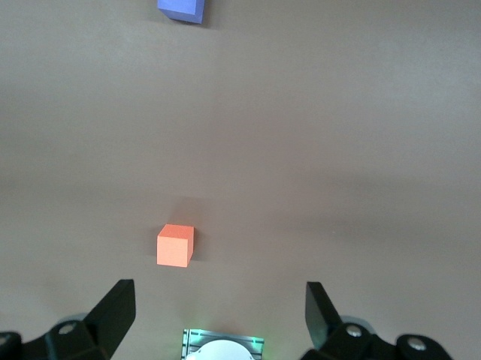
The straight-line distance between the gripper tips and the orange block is 0.422m.
